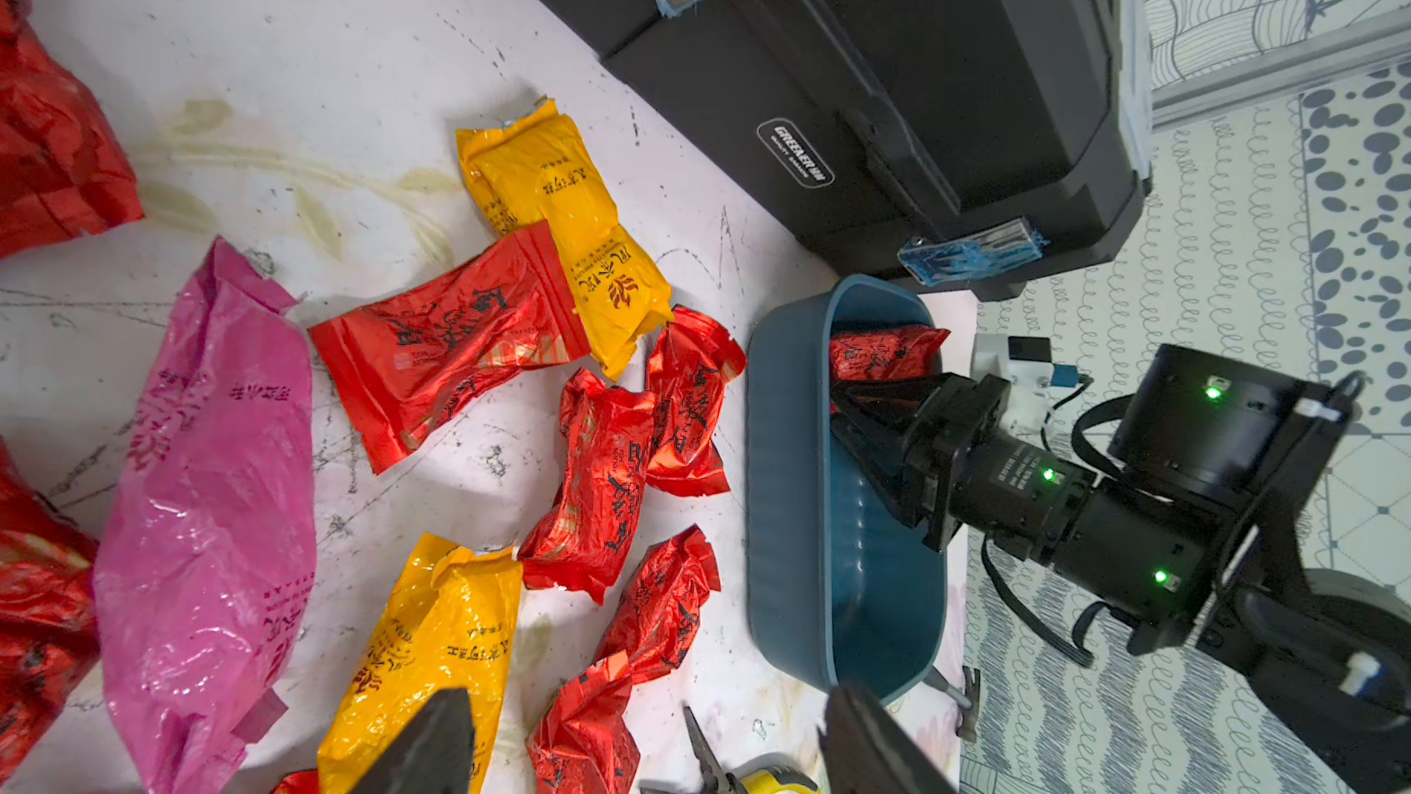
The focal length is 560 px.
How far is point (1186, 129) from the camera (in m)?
0.615
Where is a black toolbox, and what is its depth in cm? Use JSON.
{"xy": [895, 78], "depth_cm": 25.5}
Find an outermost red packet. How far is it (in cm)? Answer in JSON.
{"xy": [695, 360], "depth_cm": 29.6}
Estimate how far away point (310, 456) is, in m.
0.187
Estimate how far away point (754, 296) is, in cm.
37.7
